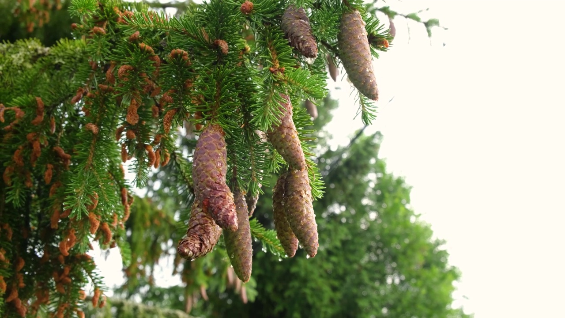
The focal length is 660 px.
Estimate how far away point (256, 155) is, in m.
0.895
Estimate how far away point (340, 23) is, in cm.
90.3
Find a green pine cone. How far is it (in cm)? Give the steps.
Position in the image: (213, 177)
Endpoints: (205, 126), (224, 229)
Apparent span = sqrt((224 - 205)**2 + (229 - 126)**2) = 105 px
Actual span ~ 12.0 cm
Distance = focal length * actual span / apparent span = 660 * 12.0 / 105 = 75.4 cm
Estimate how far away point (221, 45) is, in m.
0.904
